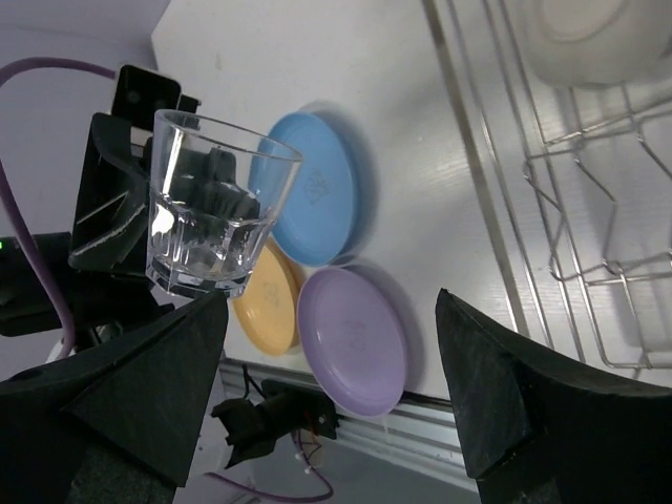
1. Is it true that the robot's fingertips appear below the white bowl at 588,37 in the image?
yes
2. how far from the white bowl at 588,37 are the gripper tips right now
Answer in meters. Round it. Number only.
0.23
